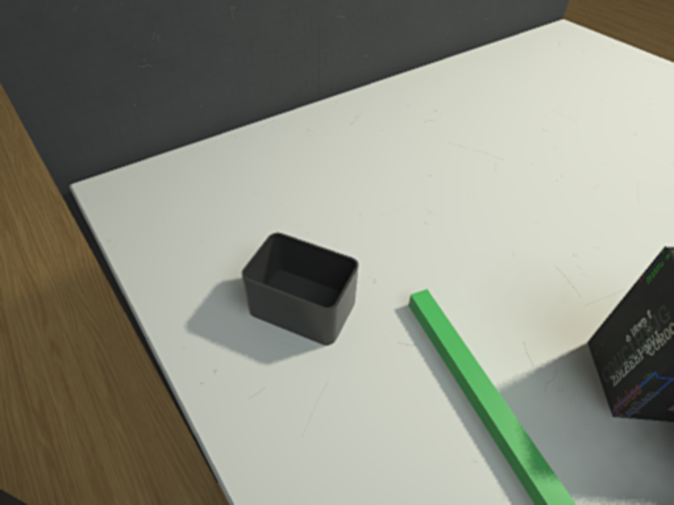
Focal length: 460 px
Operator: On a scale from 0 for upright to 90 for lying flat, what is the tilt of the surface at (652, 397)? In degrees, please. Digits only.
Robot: 0
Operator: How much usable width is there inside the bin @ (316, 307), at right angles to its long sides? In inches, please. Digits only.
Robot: 1.8
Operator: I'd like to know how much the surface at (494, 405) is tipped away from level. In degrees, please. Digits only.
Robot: 1
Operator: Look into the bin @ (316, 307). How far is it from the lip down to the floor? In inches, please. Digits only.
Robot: 1.6
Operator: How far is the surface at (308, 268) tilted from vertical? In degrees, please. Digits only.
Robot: 0
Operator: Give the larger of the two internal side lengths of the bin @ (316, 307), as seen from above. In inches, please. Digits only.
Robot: 2.7
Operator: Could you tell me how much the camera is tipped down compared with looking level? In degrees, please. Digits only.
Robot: 47
